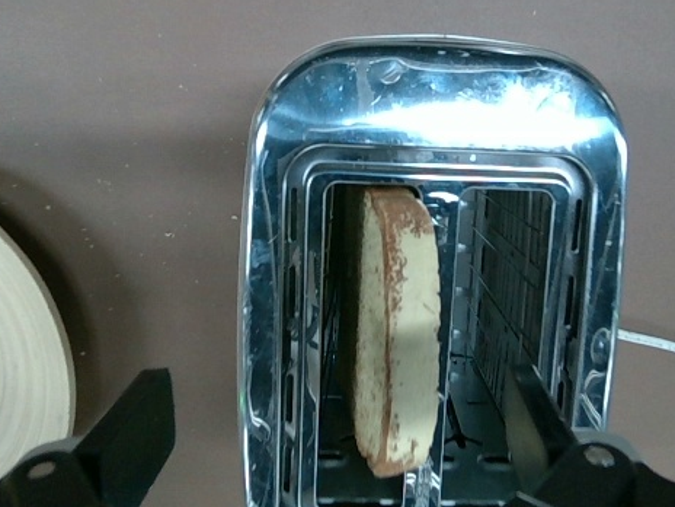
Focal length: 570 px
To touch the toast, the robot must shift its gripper 1.7 centimetres to the right, 0.8 centimetres up and 1.5 centimetres forward.
